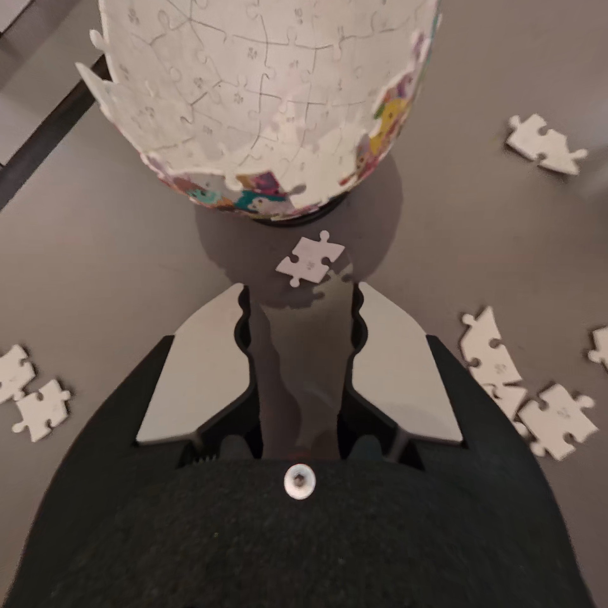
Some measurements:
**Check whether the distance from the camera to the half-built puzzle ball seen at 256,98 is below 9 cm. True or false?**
false

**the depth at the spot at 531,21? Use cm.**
16.4 cm

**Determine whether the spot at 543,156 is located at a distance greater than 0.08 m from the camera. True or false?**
true

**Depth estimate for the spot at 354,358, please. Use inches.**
3.2 in

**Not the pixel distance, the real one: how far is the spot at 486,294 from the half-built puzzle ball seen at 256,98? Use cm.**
17.7 cm

